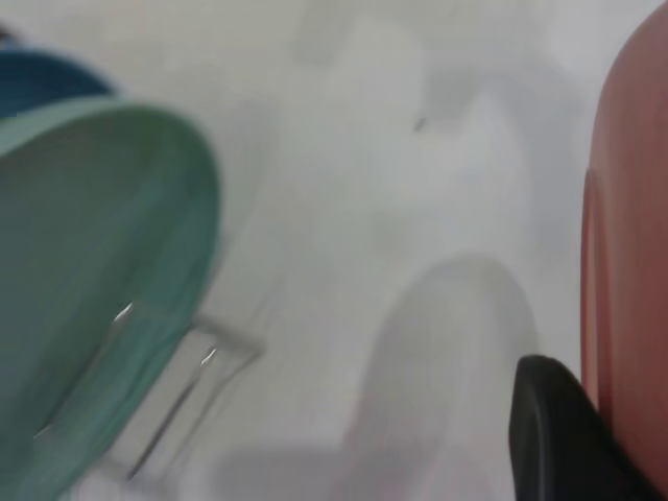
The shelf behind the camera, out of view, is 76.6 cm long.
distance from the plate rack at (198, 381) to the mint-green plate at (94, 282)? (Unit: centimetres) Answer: 8.6 centimeters
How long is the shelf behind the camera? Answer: The shelf is 76.6 cm long.
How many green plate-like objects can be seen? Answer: There is one green plate-like object.
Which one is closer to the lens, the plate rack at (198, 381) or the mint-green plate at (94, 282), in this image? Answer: the mint-green plate
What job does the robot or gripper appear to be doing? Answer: Probably putting dishes in a rack
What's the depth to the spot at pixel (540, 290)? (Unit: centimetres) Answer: 35.1 centimeters
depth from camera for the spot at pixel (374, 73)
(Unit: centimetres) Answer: 38.7 centimeters
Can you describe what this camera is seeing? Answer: A blurry view of a pale surface, with a green plate-like object beside a wire frame on the left and part of something blue behind it. A smooth reddish-pink object fills the right edge, with a black part near the bottom that looks like a gripper finger. Soft shadows fall across the surface.
